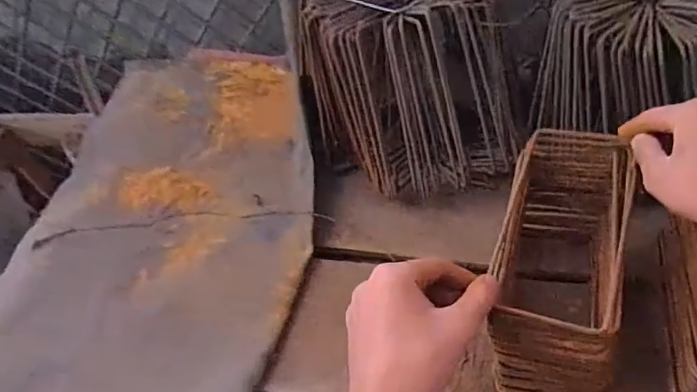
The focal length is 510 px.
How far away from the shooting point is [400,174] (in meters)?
0.62

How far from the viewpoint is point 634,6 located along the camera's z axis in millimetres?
488

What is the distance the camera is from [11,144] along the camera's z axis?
1374 mm

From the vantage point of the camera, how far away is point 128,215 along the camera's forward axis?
69.5cm

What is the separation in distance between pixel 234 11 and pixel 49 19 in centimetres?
46.9

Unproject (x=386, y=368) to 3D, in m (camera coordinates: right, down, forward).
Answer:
(0.024, 0.106, 0.303)

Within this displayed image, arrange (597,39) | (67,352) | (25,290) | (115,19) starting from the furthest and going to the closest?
1. (115,19)
2. (25,290)
3. (67,352)
4. (597,39)

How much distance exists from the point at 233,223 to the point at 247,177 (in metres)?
0.12

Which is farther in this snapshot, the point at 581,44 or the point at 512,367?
the point at 581,44

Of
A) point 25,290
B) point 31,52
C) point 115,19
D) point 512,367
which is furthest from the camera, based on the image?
point 31,52

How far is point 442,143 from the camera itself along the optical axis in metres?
0.59

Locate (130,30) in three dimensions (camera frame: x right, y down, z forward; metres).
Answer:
(-0.443, -0.344, 1.235)

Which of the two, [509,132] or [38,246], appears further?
[38,246]

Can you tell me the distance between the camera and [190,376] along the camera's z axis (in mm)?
507

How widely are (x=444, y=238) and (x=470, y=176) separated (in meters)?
0.08

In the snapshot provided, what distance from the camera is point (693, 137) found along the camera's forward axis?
1.101 feet

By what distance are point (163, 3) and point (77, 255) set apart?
0.66m

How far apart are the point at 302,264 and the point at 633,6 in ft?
1.47

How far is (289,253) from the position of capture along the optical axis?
1.991 ft

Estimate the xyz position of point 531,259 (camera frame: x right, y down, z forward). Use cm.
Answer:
(20.0, 7.0, 52.2)

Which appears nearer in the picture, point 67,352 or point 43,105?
point 67,352

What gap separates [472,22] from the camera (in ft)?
1.77

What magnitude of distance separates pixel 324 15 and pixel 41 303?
43.1 cm
